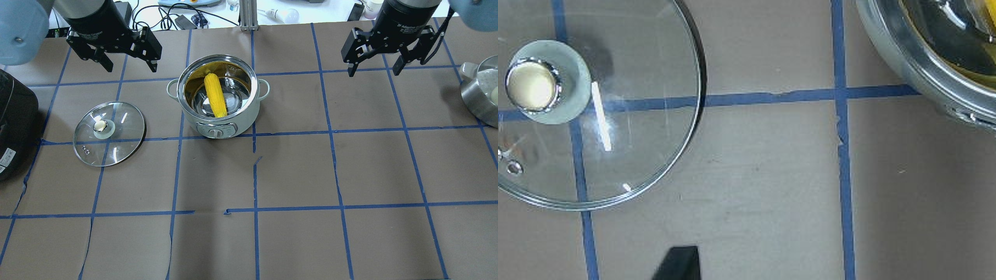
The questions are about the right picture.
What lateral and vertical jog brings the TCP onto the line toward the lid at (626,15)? left 19 cm, then up 6 cm
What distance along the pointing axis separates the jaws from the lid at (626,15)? approx. 35 cm
